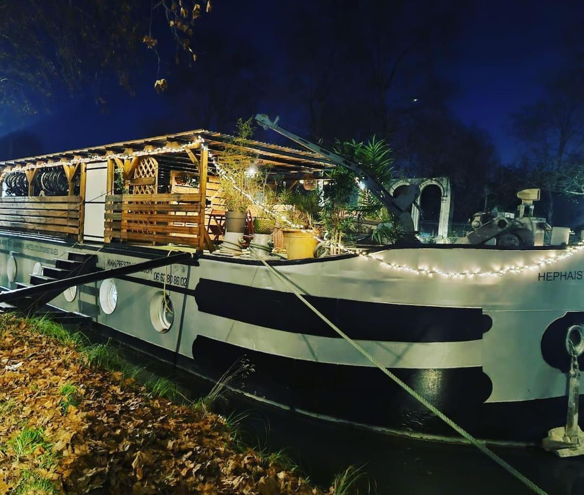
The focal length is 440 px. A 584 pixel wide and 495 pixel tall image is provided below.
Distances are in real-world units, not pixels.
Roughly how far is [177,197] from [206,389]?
3.49 meters

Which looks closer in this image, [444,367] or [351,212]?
[444,367]

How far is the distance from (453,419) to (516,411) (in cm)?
79

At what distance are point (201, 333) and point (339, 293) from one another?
262 cm

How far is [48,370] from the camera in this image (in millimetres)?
4957

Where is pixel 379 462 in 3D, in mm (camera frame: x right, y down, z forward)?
(987, 2425, 4926)

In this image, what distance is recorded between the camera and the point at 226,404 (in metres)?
6.18

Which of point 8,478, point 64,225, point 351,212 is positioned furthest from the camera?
point 64,225

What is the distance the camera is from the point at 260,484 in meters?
3.44

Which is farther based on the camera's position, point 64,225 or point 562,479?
point 64,225

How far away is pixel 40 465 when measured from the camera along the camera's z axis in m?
3.09

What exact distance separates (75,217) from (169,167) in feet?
9.14

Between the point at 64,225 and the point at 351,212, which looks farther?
the point at 64,225

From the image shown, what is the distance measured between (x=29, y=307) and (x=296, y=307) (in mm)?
5889

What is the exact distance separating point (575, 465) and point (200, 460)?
14.0ft

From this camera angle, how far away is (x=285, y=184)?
1230cm

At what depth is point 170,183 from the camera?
12570 millimetres

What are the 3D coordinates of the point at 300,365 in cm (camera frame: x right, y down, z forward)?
(11, 155, 573)

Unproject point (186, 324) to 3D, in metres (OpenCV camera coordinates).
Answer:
(-1.76, 1.29, 7.30)

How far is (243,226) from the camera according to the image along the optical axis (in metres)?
7.56

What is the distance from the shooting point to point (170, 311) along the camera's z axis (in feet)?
25.7

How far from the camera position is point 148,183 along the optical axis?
9.98m

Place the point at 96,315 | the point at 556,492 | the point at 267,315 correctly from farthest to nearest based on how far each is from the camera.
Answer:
the point at 96,315, the point at 267,315, the point at 556,492
